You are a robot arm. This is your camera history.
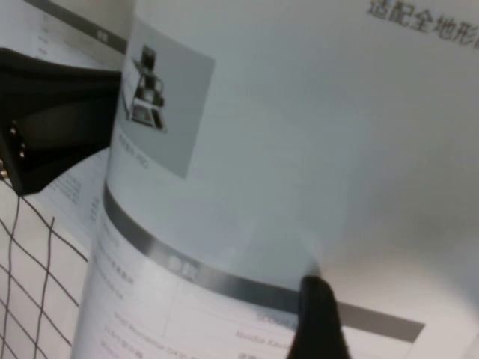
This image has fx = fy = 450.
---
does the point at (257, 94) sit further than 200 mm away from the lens no
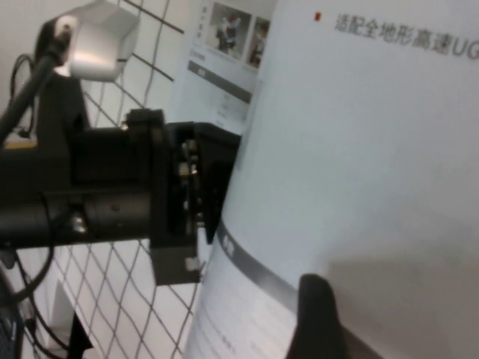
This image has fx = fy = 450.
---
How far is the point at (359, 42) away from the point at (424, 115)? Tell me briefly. About 27 mm, straight-line.
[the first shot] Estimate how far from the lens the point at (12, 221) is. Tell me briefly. Estimated at 348 mm.
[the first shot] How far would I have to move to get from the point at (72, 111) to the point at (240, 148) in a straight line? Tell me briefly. 120 mm or so.
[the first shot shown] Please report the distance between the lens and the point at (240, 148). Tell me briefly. That's 116 mm.
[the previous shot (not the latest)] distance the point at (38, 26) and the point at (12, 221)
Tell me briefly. Somewhere around 151 mm.
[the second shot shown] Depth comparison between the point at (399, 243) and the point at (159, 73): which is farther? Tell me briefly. It's the point at (159, 73).
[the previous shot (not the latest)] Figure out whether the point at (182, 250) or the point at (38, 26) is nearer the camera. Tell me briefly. That would be the point at (182, 250).
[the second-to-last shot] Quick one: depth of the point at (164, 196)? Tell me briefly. Around 130 mm.
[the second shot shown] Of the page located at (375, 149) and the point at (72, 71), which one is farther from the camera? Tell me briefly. The point at (72, 71).
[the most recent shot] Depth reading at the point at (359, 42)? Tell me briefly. 123 mm or so.
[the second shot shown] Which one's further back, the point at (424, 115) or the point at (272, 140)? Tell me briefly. My answer is the point at (272, 140).
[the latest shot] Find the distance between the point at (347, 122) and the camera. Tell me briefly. Roughly 125 mm from the viewpoint.
